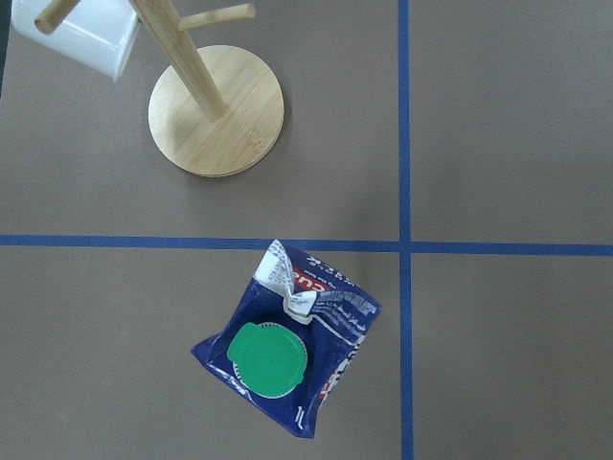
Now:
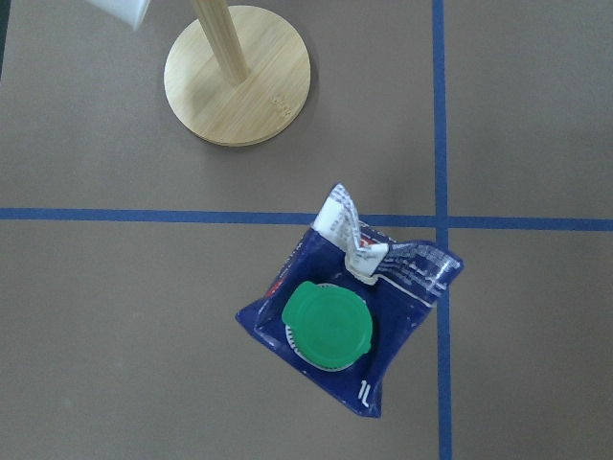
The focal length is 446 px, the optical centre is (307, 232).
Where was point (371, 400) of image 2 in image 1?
[305, 423]
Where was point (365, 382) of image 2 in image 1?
[300, 408]
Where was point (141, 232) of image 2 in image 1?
[127, 257]
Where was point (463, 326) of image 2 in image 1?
[424, 344]
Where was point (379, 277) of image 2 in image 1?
[313, 317]
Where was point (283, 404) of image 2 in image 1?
[258, 417]
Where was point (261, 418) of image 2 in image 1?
[237, 429]
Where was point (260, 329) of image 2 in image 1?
[210, 362]
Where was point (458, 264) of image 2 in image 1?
[375, 309]
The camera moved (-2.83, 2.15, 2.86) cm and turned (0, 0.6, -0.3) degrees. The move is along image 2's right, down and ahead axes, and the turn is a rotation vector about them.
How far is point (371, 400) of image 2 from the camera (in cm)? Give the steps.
In image 1: (305, 423)
Lens distortion: small
Without the rotation = (305, 423) rotated by (0, -0.6, 0.3) degrees = (299, 423)
Shift in x = 299 - 371 = -72 px
Pixels from centre = 299 - 307 = -8 px
Depth = (focal length * move right - pixels from centre * move ahead) / shift = (446 * (-2.83) - (-8) * 2.86) / (-72) = (-1262.18 - (-22.88)) / (-72) = -1239.3 / (-72) = 17.2 cm
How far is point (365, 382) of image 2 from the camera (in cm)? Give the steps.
In image 1: (300, 408)
Lens distortion: small
Without the rotation = (300, 408) rotated by (0, -0.6, 0.3) degrees = (294, 408)
Shift in x = 294 - 365 = -71 px
Pixels from centre = 294 - 307 = -13 px
Depth = (focal length * move right - pixels from centre * move ahead) / shift = (446 * (-2.83) - (-13) * 2.86) / (-71) = (-1262.18 - (-37.18)) / (-71) = -1225 / (-71) = 17.3 cm
